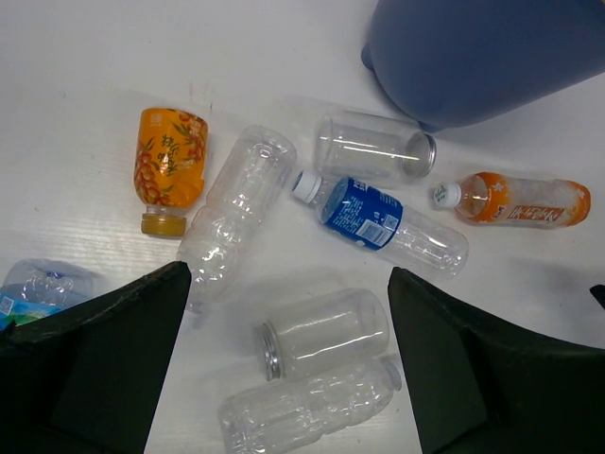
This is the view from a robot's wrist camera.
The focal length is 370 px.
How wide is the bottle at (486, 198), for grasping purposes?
5.8 centimeters
